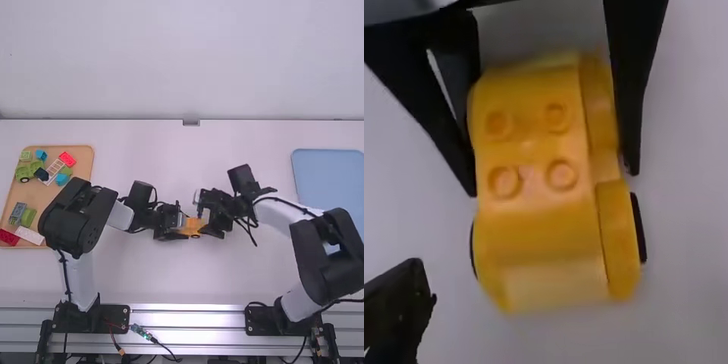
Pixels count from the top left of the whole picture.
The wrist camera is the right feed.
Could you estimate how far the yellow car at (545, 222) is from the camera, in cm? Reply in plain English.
The camera is separated from the yellow car at (545, 222) by 11.0cm.
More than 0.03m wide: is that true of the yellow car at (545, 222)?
Yes
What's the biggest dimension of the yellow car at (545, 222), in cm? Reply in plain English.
Physically, the yellow car at (545, 222) is about 8.2cm in length.
